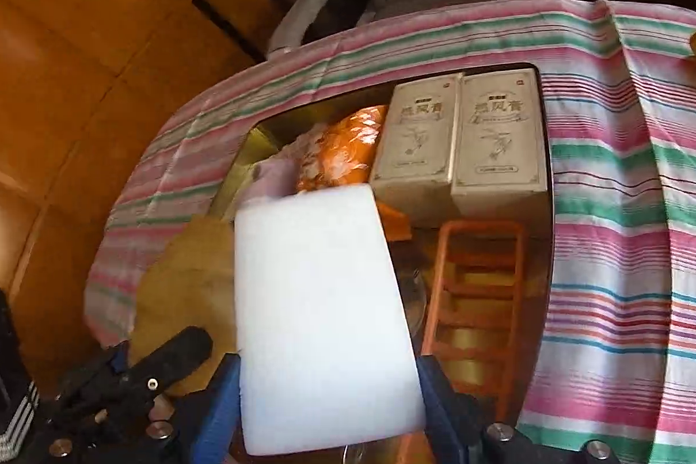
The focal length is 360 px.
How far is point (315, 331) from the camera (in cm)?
11.2
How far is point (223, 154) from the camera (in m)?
0.462
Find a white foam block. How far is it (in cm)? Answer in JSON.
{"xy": [328, 368], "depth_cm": 10.6}
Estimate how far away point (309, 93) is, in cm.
39.6
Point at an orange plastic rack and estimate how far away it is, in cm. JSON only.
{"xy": [475, 299], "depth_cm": 19.7}
